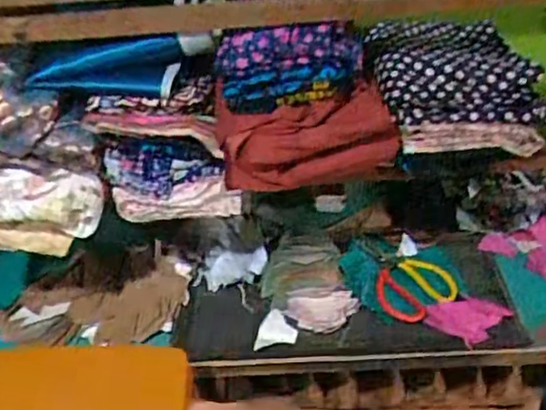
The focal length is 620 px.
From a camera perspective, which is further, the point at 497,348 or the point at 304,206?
the point at 304,206

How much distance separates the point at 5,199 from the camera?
2.602ft

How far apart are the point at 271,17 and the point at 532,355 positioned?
0.636 metres

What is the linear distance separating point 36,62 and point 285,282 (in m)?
0.500

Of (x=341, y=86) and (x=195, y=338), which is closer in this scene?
(x=341, y=86)

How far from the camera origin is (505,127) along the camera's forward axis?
32.77 inches

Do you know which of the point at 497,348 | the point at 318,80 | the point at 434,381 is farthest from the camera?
the point at 434,381

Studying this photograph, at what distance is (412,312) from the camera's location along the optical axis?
959 millimetres

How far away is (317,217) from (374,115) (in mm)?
447

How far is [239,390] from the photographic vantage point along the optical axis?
1.131 m

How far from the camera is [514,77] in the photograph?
821mm

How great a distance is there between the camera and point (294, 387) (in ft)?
3.652

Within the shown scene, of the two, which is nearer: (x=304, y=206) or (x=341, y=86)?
(x=341, y=86)

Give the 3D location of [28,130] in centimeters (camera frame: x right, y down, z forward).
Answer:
(-31.6, -9.6, 79.3)

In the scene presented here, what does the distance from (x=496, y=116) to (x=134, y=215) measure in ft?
1.672

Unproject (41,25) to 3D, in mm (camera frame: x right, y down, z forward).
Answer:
(-304, -236, 808)

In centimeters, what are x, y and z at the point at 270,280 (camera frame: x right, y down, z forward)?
(-0.4, 12.4, 101.7)

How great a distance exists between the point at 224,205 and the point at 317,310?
237 millimetres

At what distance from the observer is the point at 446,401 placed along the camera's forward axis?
1121 mm

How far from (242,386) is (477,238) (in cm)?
50.4

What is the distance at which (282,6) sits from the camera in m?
0.807

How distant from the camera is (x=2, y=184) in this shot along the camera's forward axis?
2.632 feet

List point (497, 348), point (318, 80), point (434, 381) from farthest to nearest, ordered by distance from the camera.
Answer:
point (434, 381)
point (497, 348)
point (318, 80)
